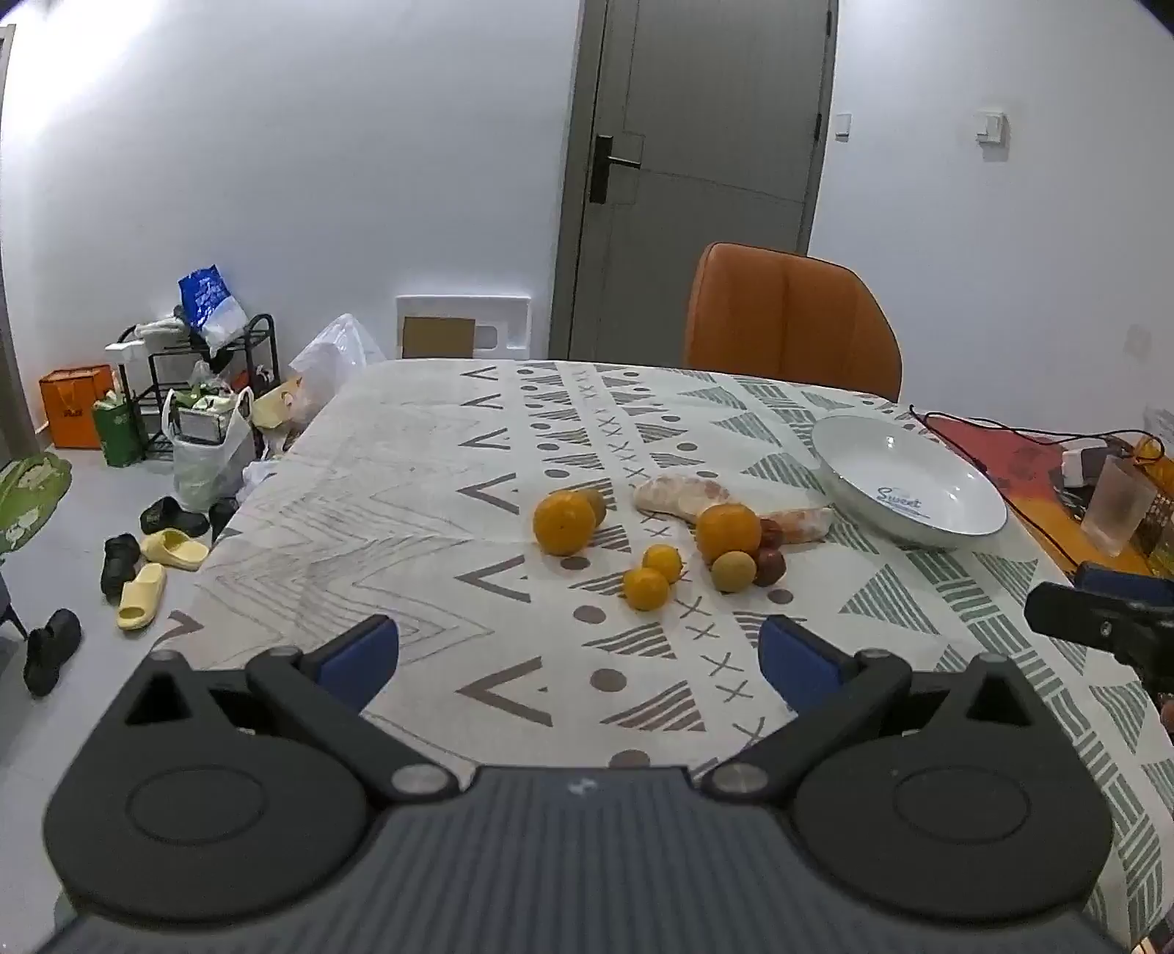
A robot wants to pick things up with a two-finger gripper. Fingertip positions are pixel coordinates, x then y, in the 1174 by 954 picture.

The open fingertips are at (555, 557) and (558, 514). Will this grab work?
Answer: Yes

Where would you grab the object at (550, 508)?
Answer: [[508, 528], [617, 538]]

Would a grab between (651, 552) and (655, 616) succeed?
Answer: Yes

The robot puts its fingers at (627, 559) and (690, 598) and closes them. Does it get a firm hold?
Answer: Yes

